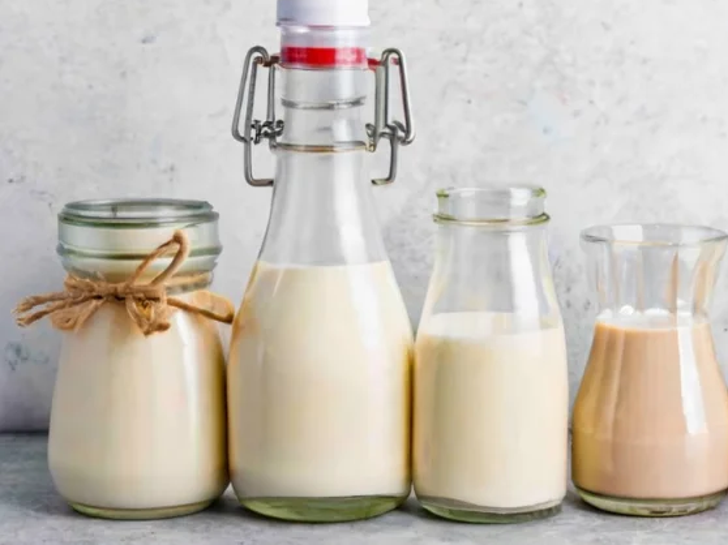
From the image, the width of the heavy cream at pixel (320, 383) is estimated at 2.7 inches.
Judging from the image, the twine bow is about 3.1 inches long.
